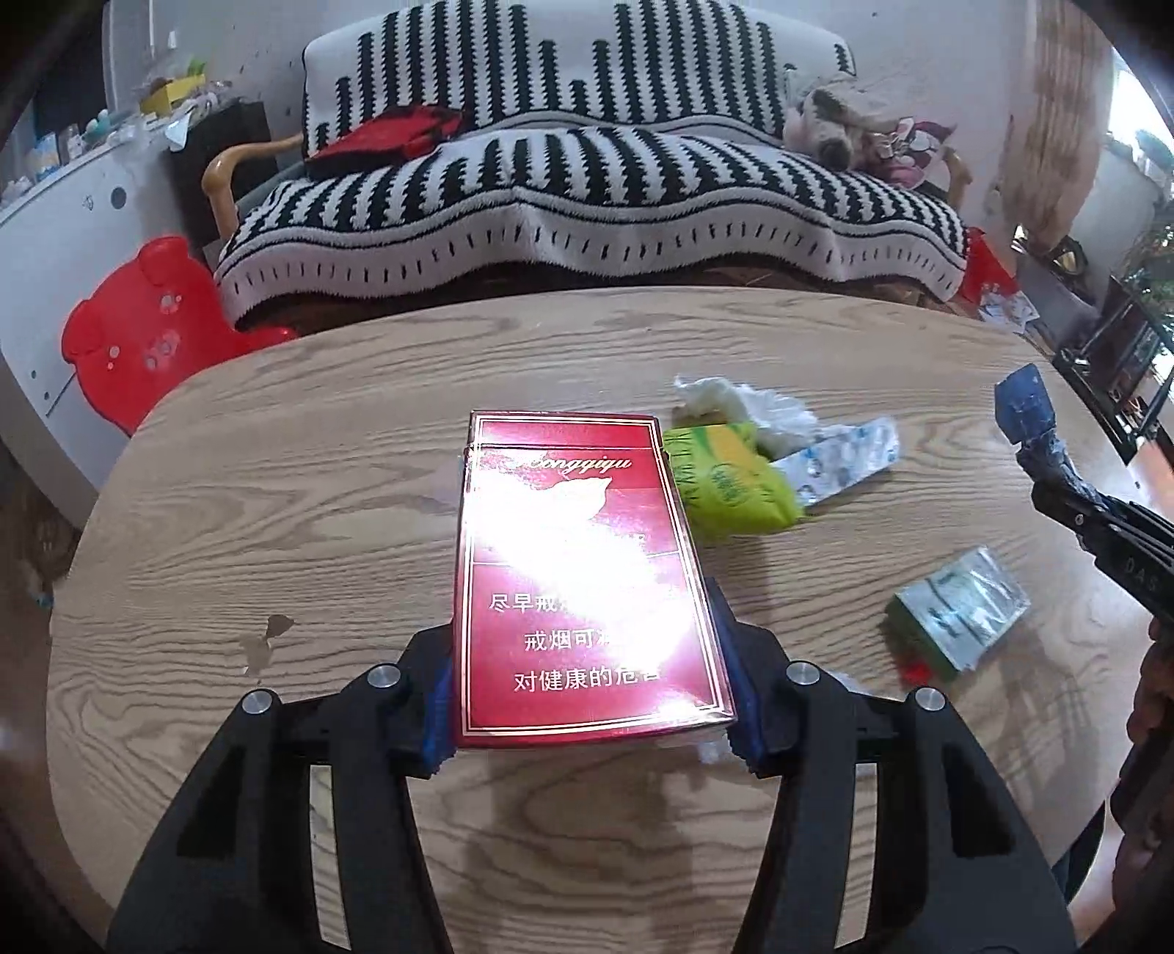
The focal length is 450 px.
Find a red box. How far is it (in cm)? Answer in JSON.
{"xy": [585, 634], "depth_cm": 9.0}
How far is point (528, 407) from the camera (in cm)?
28.8
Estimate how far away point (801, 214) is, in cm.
65.7
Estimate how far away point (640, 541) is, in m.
0.107
